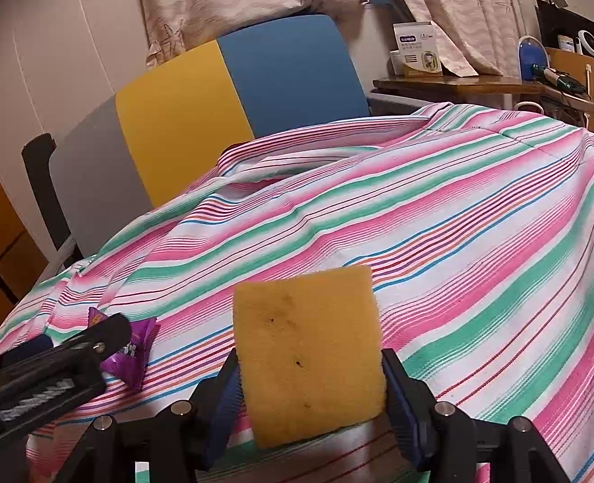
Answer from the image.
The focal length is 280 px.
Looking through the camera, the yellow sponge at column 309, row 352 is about ten centimetres away.
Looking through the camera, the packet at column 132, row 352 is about fifteen centimetres away.
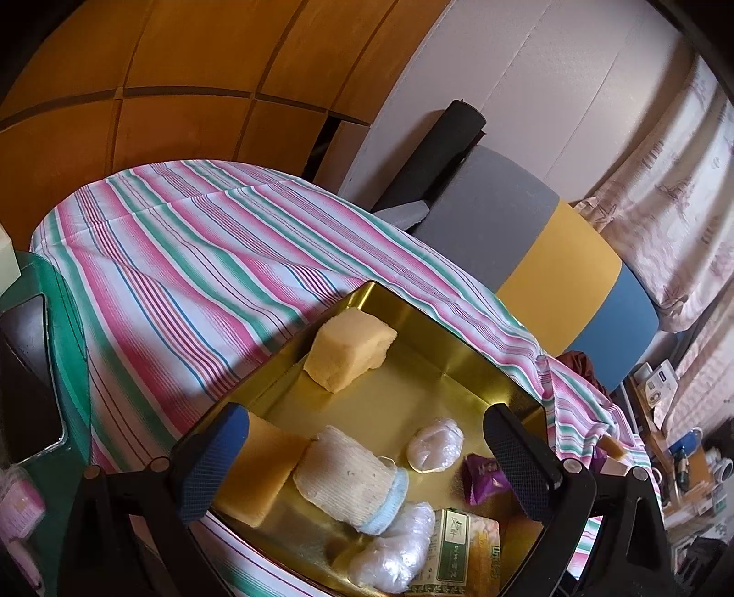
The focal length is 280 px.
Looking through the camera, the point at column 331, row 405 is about twenty-four centimetres away.
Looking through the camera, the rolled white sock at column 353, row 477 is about fifteen centimetres away.
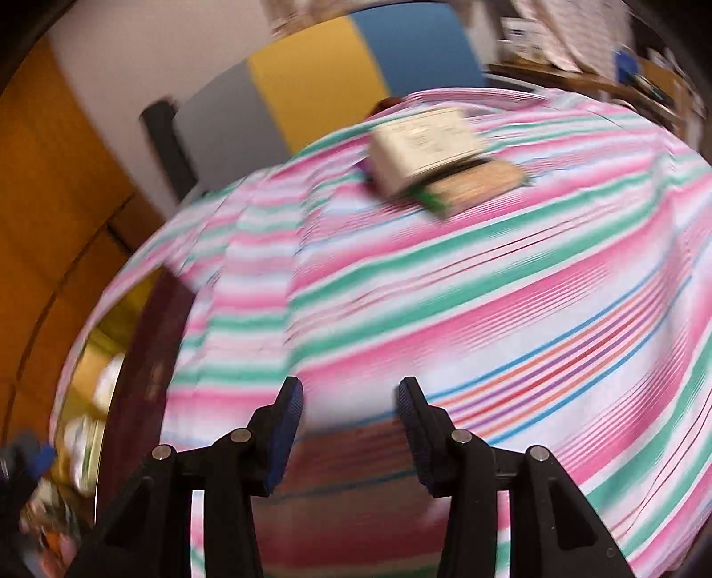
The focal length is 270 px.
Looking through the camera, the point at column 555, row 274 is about thirteen centimetres away.
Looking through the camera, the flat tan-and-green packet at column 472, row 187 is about nineteen centimetres away.
